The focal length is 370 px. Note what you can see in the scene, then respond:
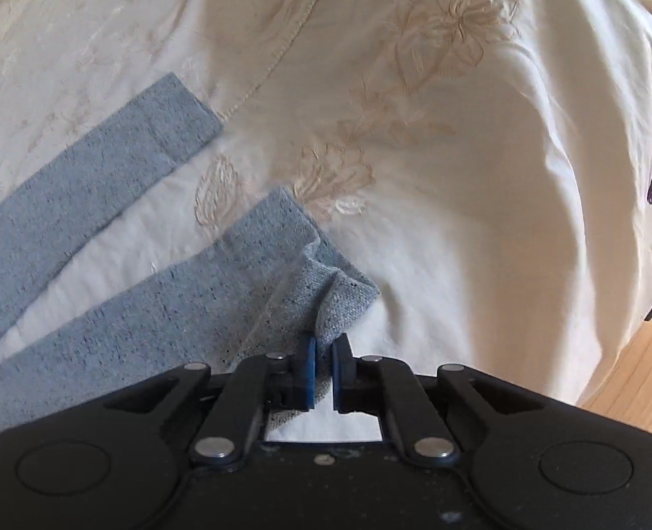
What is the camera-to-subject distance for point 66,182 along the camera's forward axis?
307 millimetres

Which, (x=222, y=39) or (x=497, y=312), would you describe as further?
(x=222, y=39)

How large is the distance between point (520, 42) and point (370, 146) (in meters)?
0.12

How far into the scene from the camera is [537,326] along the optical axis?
7.10 inches

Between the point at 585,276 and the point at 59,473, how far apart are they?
22.3cm

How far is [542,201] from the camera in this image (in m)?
0.17

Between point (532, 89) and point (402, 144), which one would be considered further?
point (402, 144)

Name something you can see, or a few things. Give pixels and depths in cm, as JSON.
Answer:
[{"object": "cream embroidered bedspread", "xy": [442, 131], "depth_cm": 20.1}]

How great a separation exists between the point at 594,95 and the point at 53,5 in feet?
4.33

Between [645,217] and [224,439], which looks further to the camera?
[645,217]

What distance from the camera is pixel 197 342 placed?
0.675 feet

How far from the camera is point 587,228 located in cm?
17.5

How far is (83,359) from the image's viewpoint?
0.704 feet

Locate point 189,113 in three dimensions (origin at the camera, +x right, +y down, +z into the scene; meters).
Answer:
(-0.124, -0.137, 0.306)

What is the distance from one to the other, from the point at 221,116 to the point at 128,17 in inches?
15.21

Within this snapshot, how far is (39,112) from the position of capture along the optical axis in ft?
1.26

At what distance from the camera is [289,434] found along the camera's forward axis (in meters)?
0.19

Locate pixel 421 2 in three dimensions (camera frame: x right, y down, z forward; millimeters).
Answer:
(59, -162, 186)
